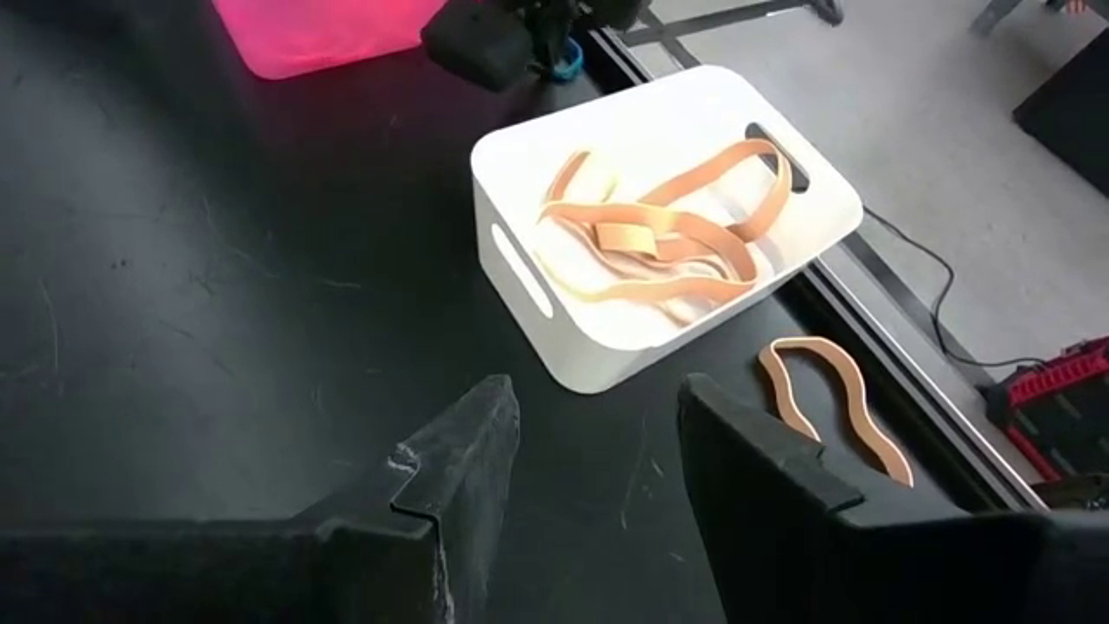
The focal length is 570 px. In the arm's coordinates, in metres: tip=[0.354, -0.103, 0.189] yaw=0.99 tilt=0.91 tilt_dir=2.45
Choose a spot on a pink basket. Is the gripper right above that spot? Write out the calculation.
Pink basket: at (298, 37)
Going straight down, the gripper lands at: (517, 551)
Offset right in the picture ≈ -0.172 m
Offset up in the picture ≈ 0.332 m
Picture right, in the arm's axes = (cos(yaw), sin(yaw)) = (cos(0.99), sin(0.99)) = (0.549, 0.836)
Picture up, in the arm's axes = (-sin(yaw), cos(yaw)) = (-0.836, 0.549)
Move = offset right * picture right + offset up * picture up = -0.172 * (0.549, 0.836) + 0.332 * (-0.836, 0.549) = (-0.372, 0.038) m
Target = tip + move = (0.354, -0.103) + (-0.372, 0.038) = (-0.018, -0.065) m
Length of the move = sqrt((-0.372)^2 + 0.038^2) = 0.374 m
Lined up (within 0.02 m)? 0.374 >= 0.02, so no
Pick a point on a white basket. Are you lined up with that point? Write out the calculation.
White basket: at (667, 122)
Going straight down, the gripper lands at: (517, 551)
Offset right in the picture ≈ 0.082 m
Offset up in the picture ≈ 0.247 m
Picture right, in the arm's axes = (cos(yaw), sin(yaw)) = (cos(0.99), sin(0.99)) = (0.549, 0.836)
Picture up, in the arm's axes = (-sin(yaw), cos(yaw)) = (-0.836, 0.549)
Move = offset right * picture right + offset up * picture up = 0.082 * (0.549, 0.836) + 0.247 * (-0.836, 0.549) = (-0.161, 0.204) m
Target = tip + move = (0.354, -0.103) + (-0.161, 0.204) = (0.193, 0.101) m
Length of the move = sqrt((-0.161)^2 + 0.204^2) = 0.260 m
Lined up (within 0.02 m)? 0.260 >= 0.02, so no
